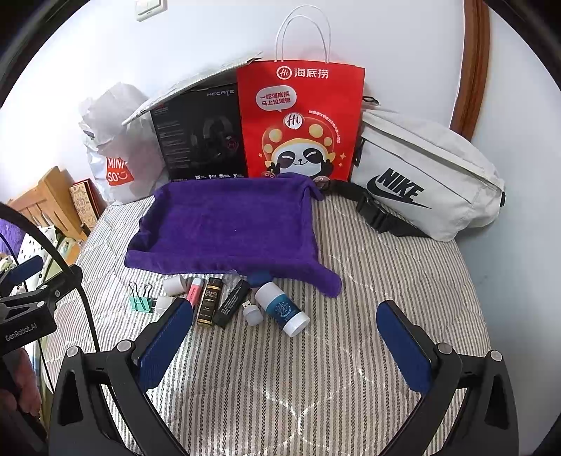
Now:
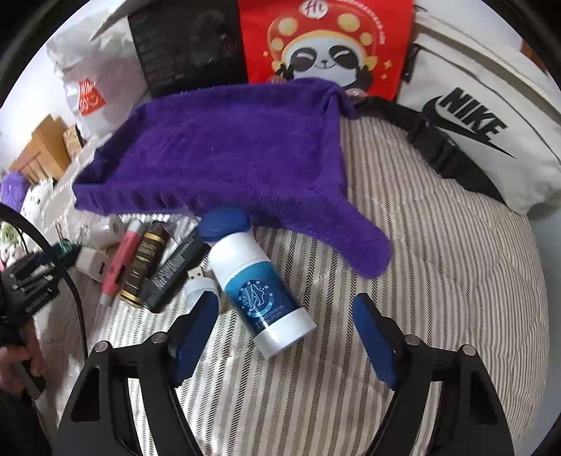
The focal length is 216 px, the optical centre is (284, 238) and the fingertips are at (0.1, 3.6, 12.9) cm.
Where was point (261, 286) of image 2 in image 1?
[285, 303]
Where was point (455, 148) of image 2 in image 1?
[385, 214]
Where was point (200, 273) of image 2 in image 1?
[249, 303]
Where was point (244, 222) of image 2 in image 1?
[270, 277]
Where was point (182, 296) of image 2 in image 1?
[239, 317]
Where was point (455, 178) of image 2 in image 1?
[389, 231]
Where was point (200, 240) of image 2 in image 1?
[246, 287]
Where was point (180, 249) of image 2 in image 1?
[234, 292]
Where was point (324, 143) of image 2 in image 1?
[303, 226]
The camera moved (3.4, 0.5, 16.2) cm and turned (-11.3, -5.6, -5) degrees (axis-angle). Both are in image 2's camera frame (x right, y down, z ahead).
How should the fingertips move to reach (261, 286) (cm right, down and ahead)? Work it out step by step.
In image 1: (285, 303)
Lens distortion: small
Without the rotation = (285, 303) rotated by (11.3, 5.6, 5) degrees = (302, 260)
Disparity in x = 302 - 261 = 41 px
Pixels from centre = 302 - 284 = 18 px
Depth = (focal length * move right - pixels from centre * move ahead) / disparity = (216 * 3.4 - 18 * 16.2) / 41 = (734.4 - 291.6) / 41 = 442.8 / 41 = 10.8 cm
Right of the camera = (x - centre x) * depth / focal length = (261 - 284) * 10.8 / 216 = -1.2 cm
Down from the camera = (y - centre y) * depth / focal length = (286 - 238) * 10.8 / 216 = 2.4 cm
Offset = (right, down, depth) - fingertips = (-1.2, 2.4, 10.8) - (0.1, 3.6, 12.9) = (-1.3, -1.2, -2.1) cm
Is that point where the fingertips would close? maybe
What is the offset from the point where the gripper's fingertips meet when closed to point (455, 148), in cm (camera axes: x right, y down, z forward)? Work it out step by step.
In image 1: (385, 214)
Lens distortion: too large to triangulate
Estimated depth: about 16.7 cm
Right of the camera: about 18.9 cm
Down from the camera: about -9.9 cm
Offset = (right, down, depth) - fingertips = (18.9, -9.9, 16.7) - (0.1, 3.6, 12.9) = (18.8, -13.5, 3.8) cm
Is that point where the fingertips would close? no
